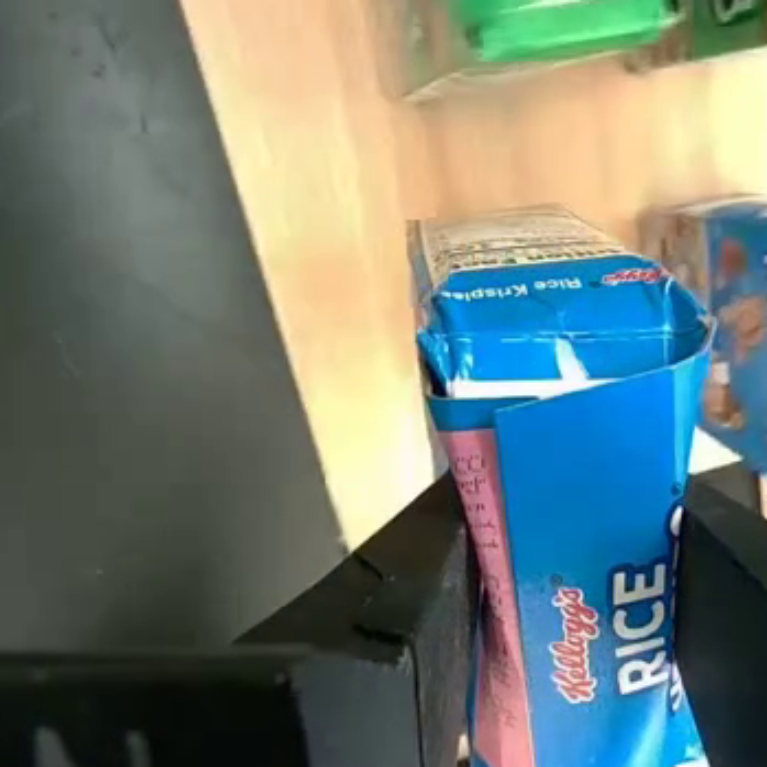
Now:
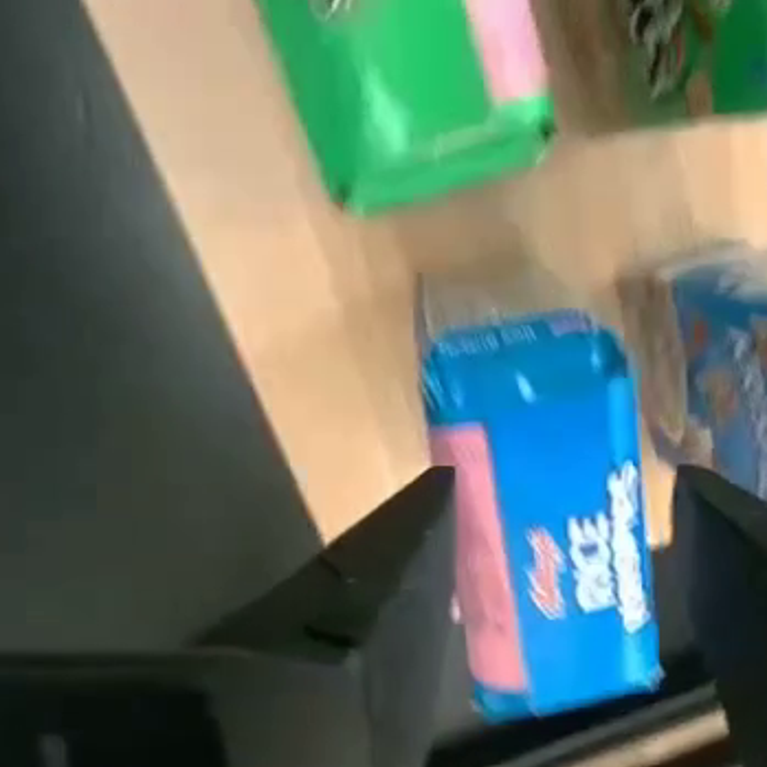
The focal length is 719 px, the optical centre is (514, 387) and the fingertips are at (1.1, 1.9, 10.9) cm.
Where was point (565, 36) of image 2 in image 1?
out of view
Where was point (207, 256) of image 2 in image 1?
[232, 139]
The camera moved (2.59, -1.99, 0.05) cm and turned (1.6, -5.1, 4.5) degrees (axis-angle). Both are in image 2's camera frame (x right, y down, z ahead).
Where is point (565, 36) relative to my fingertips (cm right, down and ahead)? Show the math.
Match in image 1: out of view, so can't triangulate
Estimated depth ≈ 21.5 cm
Right of the camera = (x - centre x) * depth / focal length = (565 - 514) * 21.5 / 719 = 1.5 cm
Down from the camera = (y - centre y) * depth / focal length = (36 - 387) * 21.5 / 719 = -10.5 cm
From the fingertips = (right, down, depth) - fingertips = (1.5, -10.5, 21.5) - (1.1, 1.9, 10.9) = (0.4, -12.4, 10.6) cm
Between the fingers? no
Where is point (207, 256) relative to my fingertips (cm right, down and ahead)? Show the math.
Match in image 1: (232, 139)
Lens distortion: small
Without the rotation = (232, 139) rotated by (-1.6, 5.1, -4.5) degrees = (289, 188)
Disparity in x = 289 - 207 = 82 px
Pixels from centre = 289 - 514 = -225 px
Depth = (focal length * move right - pixels from centre * move ahead) / disparity = (719 * 2.59 - (-225) * 0.05) / 82 = (1862.21 - (-11.25)) / 82 = 1873.46 / 82 = 22.8 cm
Right of the camera = (x - centre x) * depth / focal length = (207 - 514) * 22.8 / 719 = -9.7 cm
Down from the camera = (y - centre y) * depth / focal length = (256 - 387) * 22.8 / 719 = -4.2 cm
From the fingertips = (right, down, depth) - fingertips = (-9.7, -4.2, 22.8) - (1.1, 1.9, 10.9) = (-10.8, -6.1, 11.9) cm
Between the fingers? no
